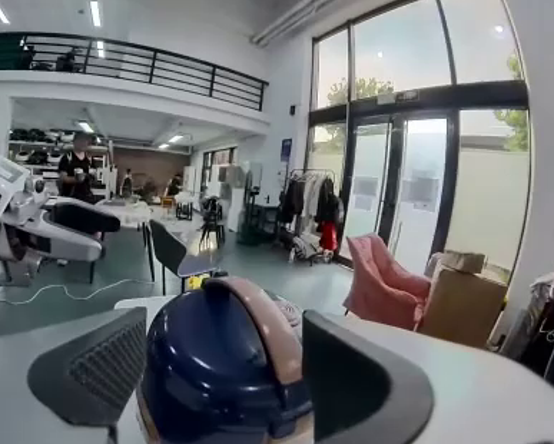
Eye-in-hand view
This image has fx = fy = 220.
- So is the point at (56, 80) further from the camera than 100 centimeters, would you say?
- Yes
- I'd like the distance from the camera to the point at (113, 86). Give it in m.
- Approximately 2.756 meters
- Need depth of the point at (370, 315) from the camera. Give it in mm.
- Approximately 1674 millimeters
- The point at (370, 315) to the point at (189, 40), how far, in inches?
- Approximately 220.3 inches
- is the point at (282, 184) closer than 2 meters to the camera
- No
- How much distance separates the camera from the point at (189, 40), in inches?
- Approximately 139.2 inches
